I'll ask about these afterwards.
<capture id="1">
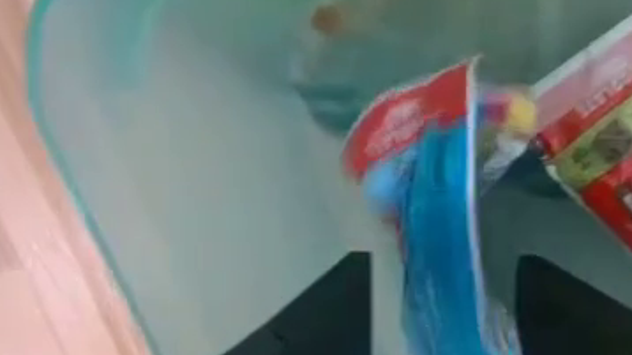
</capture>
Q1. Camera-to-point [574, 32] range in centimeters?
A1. 12.3 cm.

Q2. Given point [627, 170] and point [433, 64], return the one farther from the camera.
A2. Point [433, 64].

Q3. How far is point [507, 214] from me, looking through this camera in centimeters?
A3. 13.2 cm.

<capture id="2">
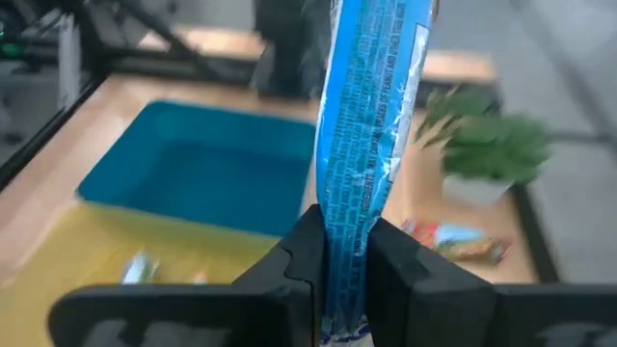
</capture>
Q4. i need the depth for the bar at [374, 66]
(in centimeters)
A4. 8.0 cm.

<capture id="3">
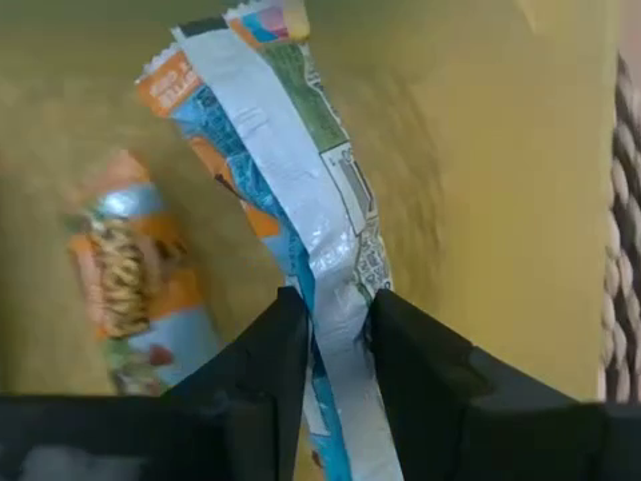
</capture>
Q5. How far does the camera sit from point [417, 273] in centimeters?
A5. 14.1 cm.

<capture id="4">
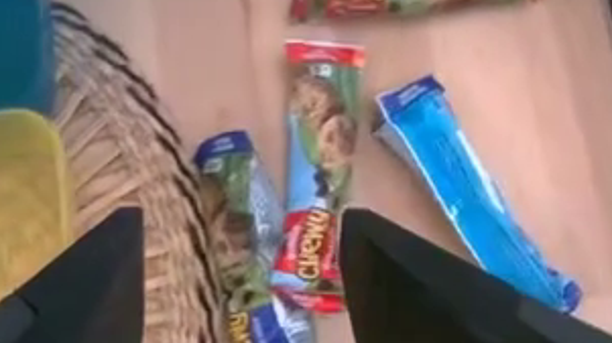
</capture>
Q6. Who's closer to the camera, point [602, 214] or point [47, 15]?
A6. Point [47, 15].

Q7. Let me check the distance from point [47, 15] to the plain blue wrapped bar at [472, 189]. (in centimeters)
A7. 22.1 cm.

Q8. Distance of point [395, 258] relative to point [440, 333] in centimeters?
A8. 1.3 cm.

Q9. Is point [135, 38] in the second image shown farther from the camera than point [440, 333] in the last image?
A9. Yes.

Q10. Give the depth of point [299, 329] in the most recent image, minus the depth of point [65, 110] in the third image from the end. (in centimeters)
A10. -22.9 cm.

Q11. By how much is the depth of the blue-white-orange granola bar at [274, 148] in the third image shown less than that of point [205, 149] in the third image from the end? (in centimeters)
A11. 38.8 cm.

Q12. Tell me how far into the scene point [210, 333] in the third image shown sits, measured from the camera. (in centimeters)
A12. 12.9 cm.

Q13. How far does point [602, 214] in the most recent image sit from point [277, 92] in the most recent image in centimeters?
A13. 17.5 cm.

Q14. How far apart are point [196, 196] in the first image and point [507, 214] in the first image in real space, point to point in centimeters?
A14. 8.9 cm.

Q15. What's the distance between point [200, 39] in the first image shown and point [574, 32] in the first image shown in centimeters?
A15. 9.4 cm.

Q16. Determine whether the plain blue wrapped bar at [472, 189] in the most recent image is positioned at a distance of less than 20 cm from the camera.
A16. No.

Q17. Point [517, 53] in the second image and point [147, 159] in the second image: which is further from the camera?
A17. Point [517, 53] in the second image.

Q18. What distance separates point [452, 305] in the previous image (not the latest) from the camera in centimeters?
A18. 14.3 cm.

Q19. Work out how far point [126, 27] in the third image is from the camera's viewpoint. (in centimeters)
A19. 13.4 cm.

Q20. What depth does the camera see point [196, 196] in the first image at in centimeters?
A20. 17.1 cm.

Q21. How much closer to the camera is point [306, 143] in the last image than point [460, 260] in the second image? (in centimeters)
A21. 5.4 cm.

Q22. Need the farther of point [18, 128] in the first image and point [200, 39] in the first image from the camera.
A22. Point [18, 128] in the first image.

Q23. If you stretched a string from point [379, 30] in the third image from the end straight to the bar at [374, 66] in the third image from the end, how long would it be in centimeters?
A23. 0.9 cm.

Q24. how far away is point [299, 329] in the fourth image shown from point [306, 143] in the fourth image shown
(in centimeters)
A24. 8.8 cm.

